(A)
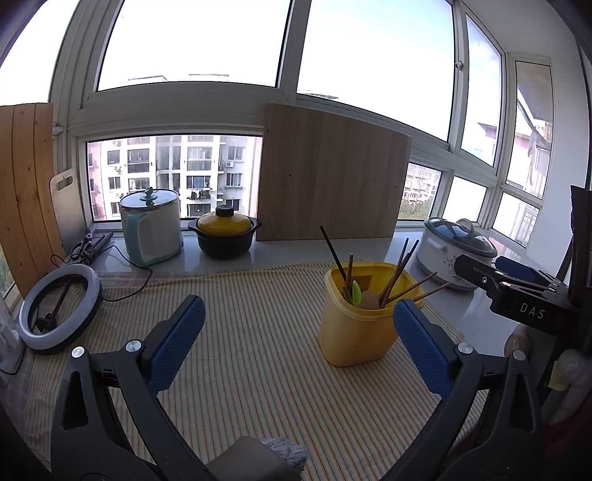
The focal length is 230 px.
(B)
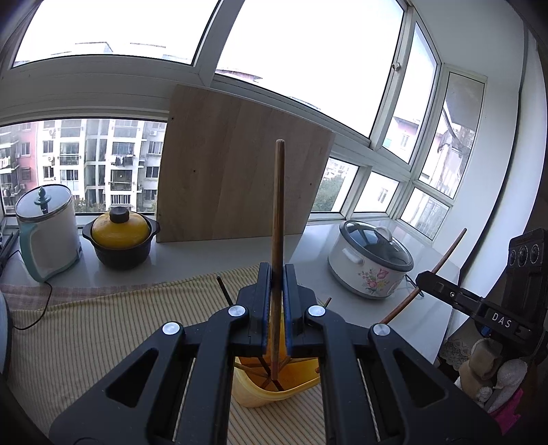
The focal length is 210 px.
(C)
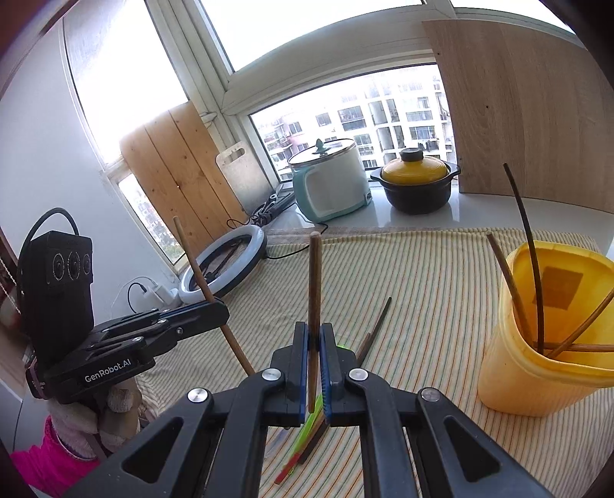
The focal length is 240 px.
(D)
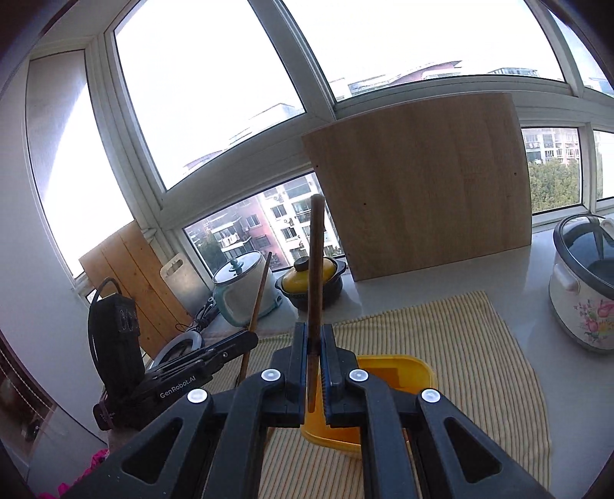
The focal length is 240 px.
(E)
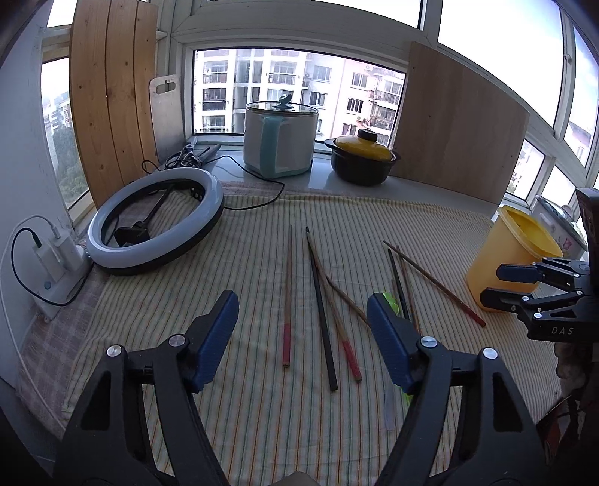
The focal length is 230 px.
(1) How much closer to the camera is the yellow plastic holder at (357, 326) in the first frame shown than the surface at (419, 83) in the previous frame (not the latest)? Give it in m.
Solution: 0.148
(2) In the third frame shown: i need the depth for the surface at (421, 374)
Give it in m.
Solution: 0.224
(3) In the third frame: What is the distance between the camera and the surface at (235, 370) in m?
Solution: 0.318
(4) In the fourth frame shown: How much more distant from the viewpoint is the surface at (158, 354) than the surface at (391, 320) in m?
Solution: 0.180
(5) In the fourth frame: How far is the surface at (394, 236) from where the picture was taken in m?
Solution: 0.563
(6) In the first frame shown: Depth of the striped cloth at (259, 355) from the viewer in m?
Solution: 0.325
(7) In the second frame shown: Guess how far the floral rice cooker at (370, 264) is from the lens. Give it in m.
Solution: 0.510
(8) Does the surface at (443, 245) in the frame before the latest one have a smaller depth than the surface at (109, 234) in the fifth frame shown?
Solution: No.
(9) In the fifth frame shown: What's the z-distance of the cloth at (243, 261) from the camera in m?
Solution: 0.297
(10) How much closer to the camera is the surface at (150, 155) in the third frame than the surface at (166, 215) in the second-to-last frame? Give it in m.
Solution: 0.299
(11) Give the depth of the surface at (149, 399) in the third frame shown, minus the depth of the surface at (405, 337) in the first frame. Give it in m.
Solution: 0.213
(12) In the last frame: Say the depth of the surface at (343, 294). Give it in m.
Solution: 0.272
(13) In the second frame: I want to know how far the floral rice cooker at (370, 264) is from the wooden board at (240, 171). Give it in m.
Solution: 0.433
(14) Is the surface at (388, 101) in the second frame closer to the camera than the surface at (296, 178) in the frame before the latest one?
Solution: No.
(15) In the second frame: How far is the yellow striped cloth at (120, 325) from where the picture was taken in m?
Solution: 0.266
